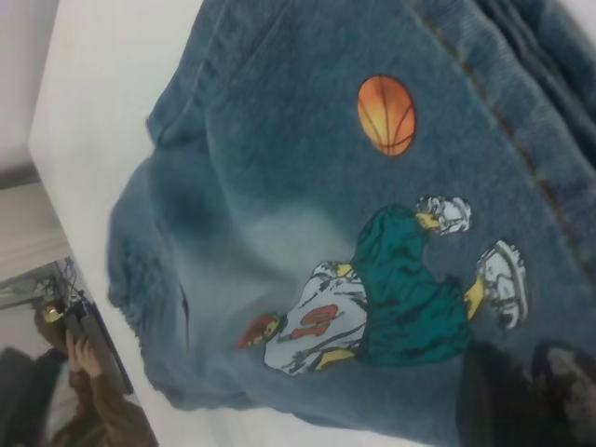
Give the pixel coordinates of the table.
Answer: (88,112)
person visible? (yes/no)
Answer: yes
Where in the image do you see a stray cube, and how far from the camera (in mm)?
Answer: I don't see any stray cube in this image.
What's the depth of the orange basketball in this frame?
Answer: The depth is 186 millimetres.
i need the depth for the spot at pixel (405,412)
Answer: 184 millimetres.
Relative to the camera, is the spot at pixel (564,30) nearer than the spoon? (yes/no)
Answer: I can't see the spoon here.
